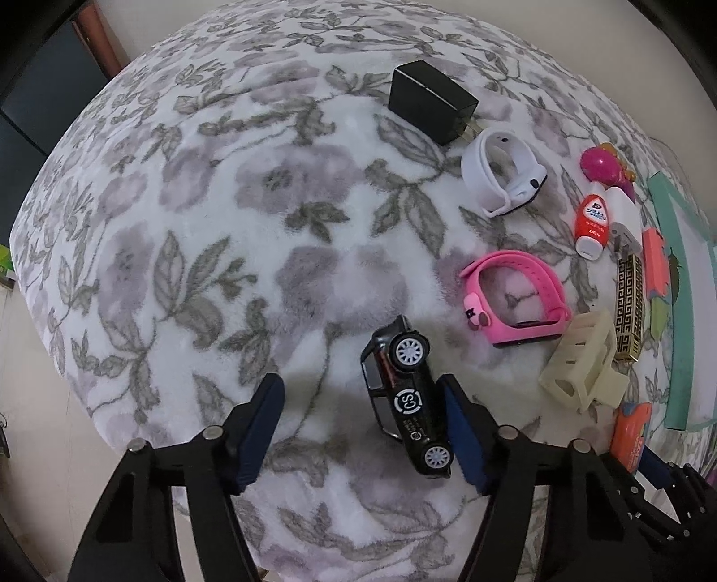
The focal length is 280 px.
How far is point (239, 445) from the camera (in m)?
0.070
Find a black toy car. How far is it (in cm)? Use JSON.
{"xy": [397, 374], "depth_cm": 9.6}
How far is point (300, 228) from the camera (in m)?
0.138
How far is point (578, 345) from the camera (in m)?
0.109
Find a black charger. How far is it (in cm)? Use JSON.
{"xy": [431, 101], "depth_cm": 12.7}
